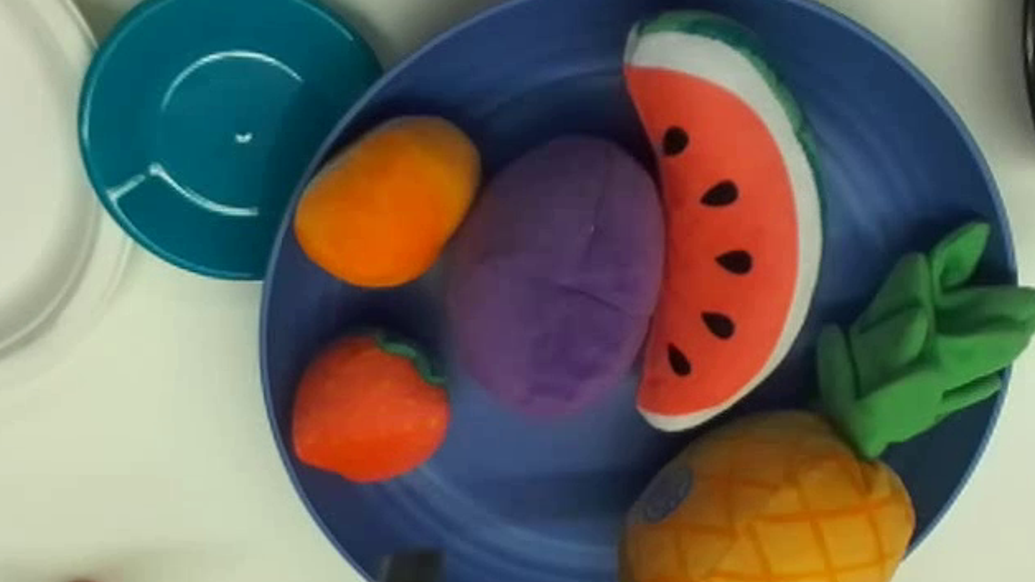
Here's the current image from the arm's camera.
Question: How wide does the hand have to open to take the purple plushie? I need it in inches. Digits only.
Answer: 2.5

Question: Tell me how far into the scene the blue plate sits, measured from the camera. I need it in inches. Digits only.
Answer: 18.4

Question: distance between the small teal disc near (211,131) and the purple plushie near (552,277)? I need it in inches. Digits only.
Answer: 5.0

